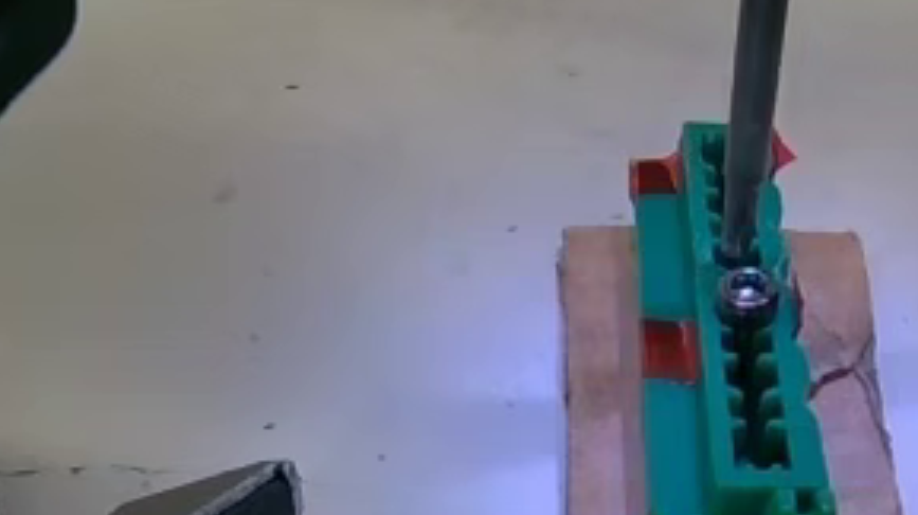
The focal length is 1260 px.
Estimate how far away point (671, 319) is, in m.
0.103
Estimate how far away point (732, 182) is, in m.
0.100
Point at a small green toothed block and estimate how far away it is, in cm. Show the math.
Pixel: (729, 427)
Edge pixels: (643, 385), (808, 374)
Size in pixels = √((808 − 643)² + (385 − 374)²) = 165 px
Actual size ≈ 1.3 cm
Depth = focal length × actual size / size in pixels = 1260 × 1.3 / 165 = 9.9 cm
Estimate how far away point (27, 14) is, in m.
0.066
